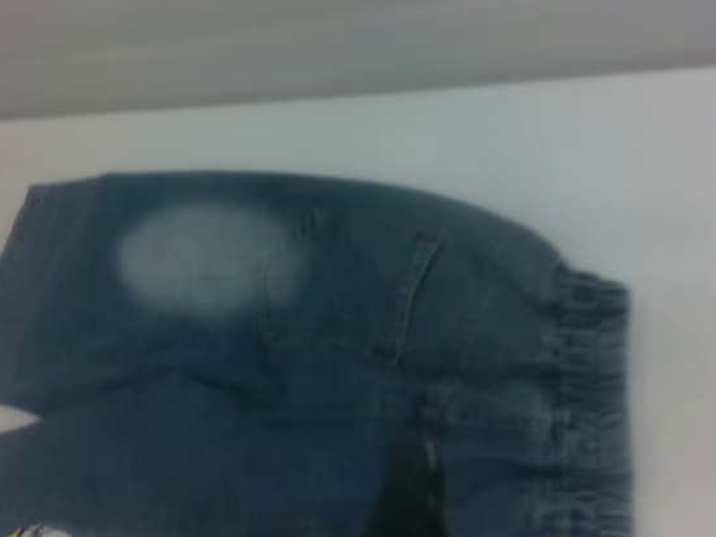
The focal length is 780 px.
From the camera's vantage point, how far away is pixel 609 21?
2.204ft

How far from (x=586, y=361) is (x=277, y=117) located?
36.1cm

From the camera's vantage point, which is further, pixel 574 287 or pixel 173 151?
pixel 173 151

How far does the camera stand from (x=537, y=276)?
20.66 inches

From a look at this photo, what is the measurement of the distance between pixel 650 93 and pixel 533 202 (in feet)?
0.43

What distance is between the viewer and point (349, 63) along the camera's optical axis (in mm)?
755

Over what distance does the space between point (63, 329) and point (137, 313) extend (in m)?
0.06

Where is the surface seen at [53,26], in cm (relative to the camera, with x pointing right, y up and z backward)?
(-29.4, 23.4, -76.2)

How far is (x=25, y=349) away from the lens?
23.04 inches

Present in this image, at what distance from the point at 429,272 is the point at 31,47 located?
49.7cm

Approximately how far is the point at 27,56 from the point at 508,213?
0.53m

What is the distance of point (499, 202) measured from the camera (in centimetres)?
59.3

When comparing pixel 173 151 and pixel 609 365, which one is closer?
pixel 609 365

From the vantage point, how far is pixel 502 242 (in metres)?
0.55

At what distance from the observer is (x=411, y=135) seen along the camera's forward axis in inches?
25.68

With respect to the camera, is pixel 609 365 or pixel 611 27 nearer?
pixel 609 365

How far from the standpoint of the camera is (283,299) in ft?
1.85

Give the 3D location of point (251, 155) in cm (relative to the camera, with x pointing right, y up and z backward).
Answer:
(-9.3, 9.9, -68.7)

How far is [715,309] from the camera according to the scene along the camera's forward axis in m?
0.50

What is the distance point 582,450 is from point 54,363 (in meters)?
0.36

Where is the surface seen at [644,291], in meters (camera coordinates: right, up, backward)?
(0.189, -0.015, -0.522)
